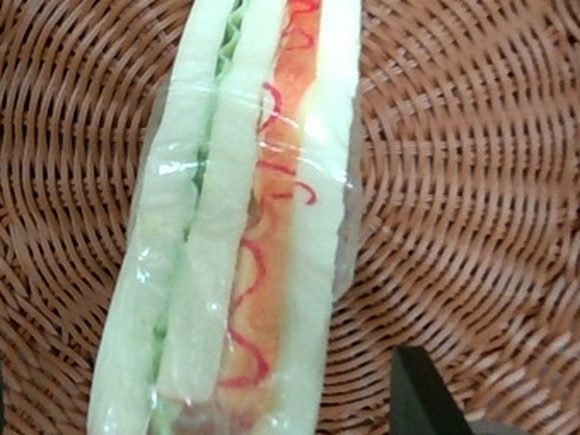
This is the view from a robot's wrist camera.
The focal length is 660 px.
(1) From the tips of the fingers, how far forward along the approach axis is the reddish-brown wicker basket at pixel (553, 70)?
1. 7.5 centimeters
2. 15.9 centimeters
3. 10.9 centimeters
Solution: 1. 7.5 centimeters
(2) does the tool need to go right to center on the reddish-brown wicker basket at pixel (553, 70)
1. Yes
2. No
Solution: 1. Yes
